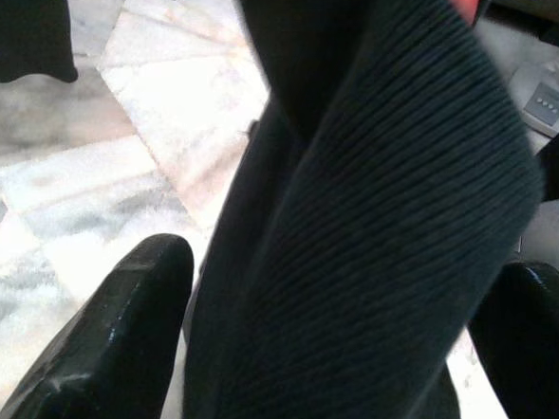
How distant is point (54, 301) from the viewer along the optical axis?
0.727m

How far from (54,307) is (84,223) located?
0.584 ft

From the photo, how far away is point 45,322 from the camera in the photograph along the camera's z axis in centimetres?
70.8

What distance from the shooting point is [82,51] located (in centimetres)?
101.1

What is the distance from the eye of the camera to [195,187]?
88.3cm

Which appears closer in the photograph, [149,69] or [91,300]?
[91,300]

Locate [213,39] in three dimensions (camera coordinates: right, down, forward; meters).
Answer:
(-0.190, -0.488, 1.101)

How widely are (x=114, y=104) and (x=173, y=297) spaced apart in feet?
3.253

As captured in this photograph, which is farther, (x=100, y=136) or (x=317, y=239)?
(x=100, y=136)

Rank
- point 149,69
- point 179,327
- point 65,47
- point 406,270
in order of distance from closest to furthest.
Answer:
1. point 406,270
2. point 179,327
3. point 65,47
4. point 149,69

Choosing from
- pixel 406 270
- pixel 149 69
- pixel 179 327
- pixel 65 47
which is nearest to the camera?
pixel 406 270

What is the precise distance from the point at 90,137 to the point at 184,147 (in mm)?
216

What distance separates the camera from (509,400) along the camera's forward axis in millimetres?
77

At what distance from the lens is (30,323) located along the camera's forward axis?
0.704 m

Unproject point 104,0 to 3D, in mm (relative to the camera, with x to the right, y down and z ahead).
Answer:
(-502, -602, 1108)

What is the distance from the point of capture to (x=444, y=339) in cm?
5.5

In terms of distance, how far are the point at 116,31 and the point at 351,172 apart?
1.203 meters

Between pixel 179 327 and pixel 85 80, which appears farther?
pixel 85 80

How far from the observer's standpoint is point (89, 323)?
0.202 feet

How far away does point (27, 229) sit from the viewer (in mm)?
784

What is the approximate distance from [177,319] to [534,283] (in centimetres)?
7.4

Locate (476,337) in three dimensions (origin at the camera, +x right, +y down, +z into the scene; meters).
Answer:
(0.047, 0.030, 0.089)

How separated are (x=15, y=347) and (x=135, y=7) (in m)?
0.939
